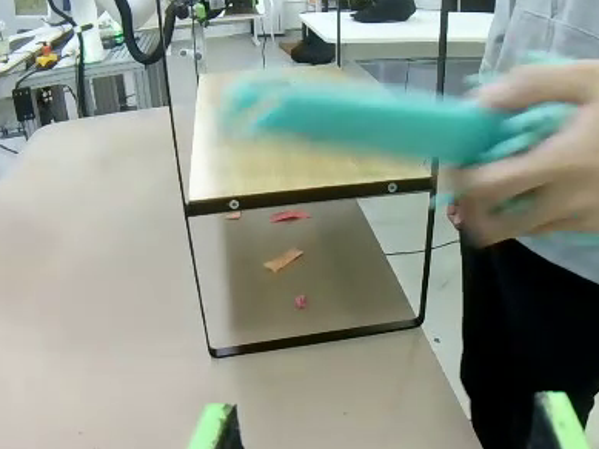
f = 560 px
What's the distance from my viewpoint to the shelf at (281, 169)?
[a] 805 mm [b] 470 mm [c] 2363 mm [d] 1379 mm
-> b
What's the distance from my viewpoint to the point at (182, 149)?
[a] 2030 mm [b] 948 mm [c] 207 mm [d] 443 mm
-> b
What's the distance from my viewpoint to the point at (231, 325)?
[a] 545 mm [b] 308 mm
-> a
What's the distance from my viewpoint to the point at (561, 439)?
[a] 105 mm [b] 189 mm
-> a
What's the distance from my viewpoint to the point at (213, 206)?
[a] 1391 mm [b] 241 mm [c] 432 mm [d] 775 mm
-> c
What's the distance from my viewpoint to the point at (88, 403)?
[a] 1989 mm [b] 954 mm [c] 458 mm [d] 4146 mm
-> c
